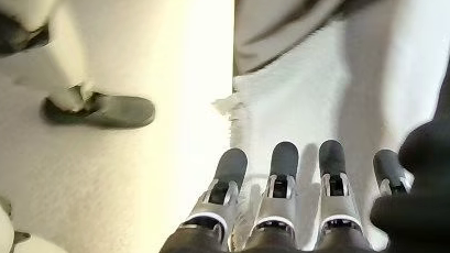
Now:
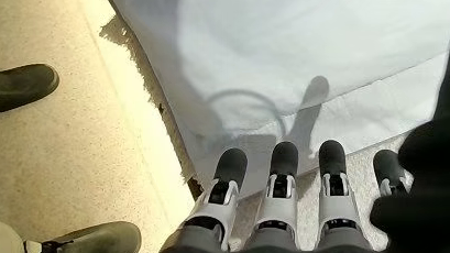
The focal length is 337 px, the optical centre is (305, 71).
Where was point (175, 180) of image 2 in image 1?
hidden
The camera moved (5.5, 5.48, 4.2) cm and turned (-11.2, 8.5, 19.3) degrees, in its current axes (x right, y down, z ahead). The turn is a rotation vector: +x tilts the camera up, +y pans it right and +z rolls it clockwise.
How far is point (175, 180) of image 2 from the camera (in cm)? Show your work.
In image 1: hidden, so can't triangulate
Depth by eye ≈ 51.7 cm
